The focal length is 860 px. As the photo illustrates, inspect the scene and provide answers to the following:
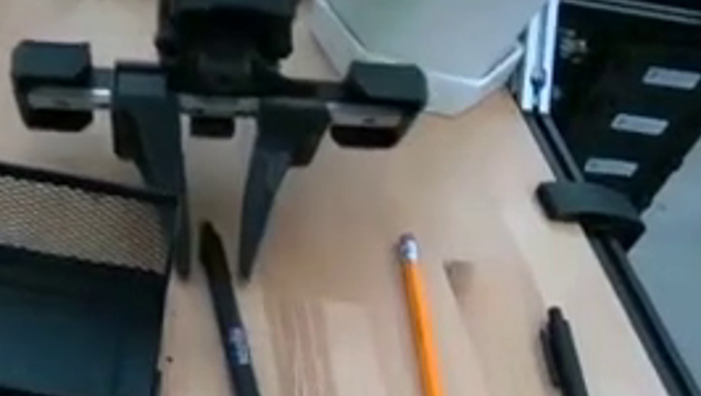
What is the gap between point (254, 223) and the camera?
369mm

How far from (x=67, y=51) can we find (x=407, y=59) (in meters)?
0.210

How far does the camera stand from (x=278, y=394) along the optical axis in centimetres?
33.1

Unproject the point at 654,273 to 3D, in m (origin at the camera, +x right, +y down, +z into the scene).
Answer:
(0.638, 0.167, 1.938)

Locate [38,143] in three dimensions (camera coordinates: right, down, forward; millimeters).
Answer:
(-151, -27, 401)

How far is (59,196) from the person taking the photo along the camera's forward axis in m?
0.322

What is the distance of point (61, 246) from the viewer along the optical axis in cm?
34.0

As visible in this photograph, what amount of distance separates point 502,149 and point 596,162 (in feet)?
0.821

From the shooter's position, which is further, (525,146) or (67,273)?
(525,146)

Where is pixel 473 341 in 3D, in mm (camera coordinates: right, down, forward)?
(53, 64, 387)

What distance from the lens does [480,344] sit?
38.8 cm

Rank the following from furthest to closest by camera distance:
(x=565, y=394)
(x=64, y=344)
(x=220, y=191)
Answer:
(x=220, y=191) > (x=565, y=394) > (x=64, y=344)

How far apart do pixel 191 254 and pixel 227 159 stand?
0.081m

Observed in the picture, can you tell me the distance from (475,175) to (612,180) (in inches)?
11.93

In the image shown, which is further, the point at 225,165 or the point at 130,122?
the point at 225,165

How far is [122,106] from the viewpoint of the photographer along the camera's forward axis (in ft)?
1.156

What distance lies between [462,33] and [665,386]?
0.211 m

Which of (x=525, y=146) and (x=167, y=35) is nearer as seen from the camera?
(x=167, y=35)

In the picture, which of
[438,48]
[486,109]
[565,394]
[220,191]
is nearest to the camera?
[565,394]

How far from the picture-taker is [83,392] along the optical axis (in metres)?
0.299

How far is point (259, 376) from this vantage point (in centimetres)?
33.5

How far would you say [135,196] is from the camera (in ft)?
1.077

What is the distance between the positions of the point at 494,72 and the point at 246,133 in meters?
0.158
